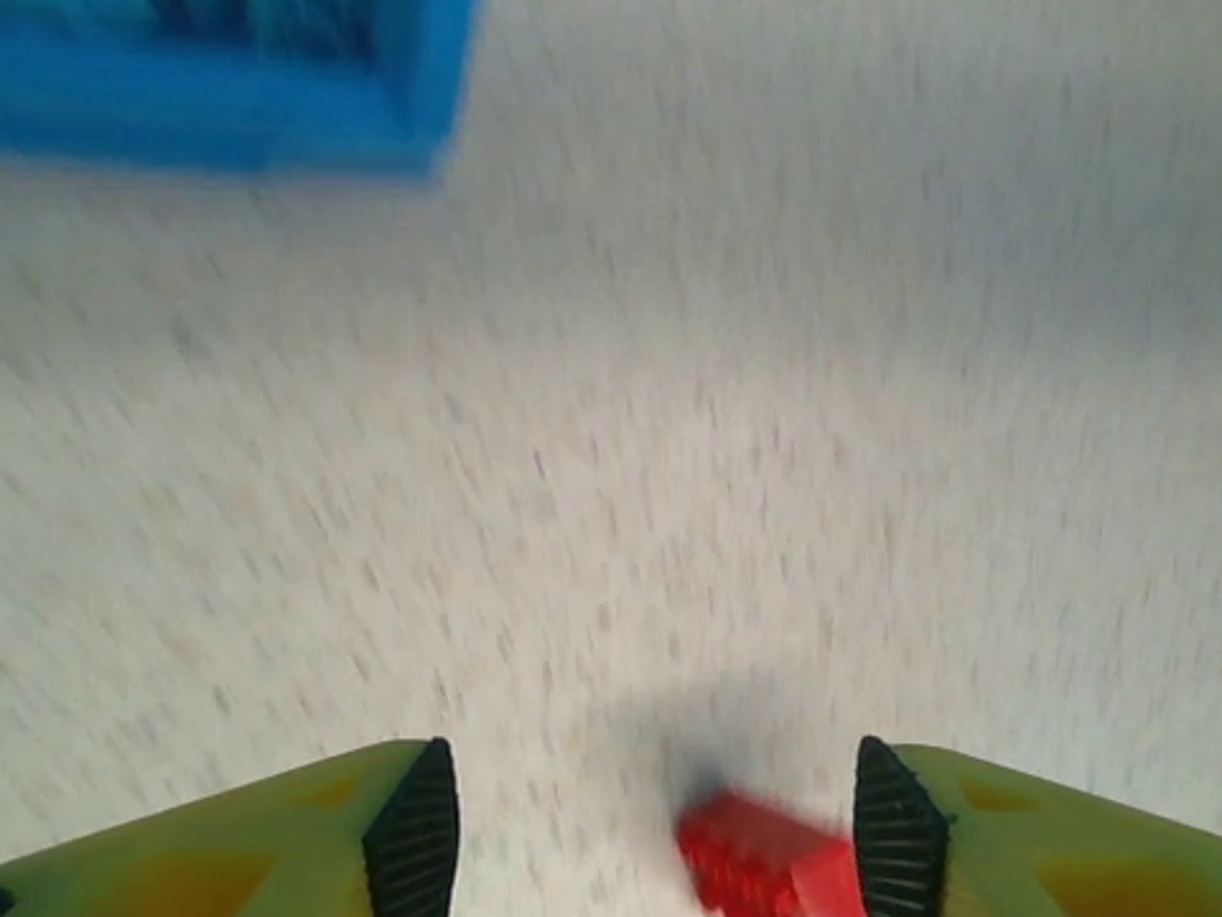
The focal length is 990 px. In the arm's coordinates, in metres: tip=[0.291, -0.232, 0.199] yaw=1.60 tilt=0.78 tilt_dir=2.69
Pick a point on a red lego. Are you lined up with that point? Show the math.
Red lego: at (777, 887)
Spot straight below the gripper: (366, 684)
Gap right in the image ≈ 0.091 m
Gap up in the image ≈ -0.047 m
Image right, in the arm's axes = (cos(yaw), sin(yaw)) = (cos(1.60), sin(1.60)) = (-0.029, 1.000)
Image up, in the arm's axes = (-sin(yaw), cos(yaw)) = (-1.000, -0.029)
Move = gap right × image right + gap up × image up = 0.091 × (-0.029, 1.000) + (-0.047) × (-1.000, -0.029) = (0.044, 0.092) m
New position = tip + move = (0.291, -0.232) + (0.044, 0.092) = (0.335, -0.140) m
Distance to move = √(0.044² + 0.092²) = 0.102 m
Lined up (within 0.02 m)? 0.102 ≥ 0.02, so no
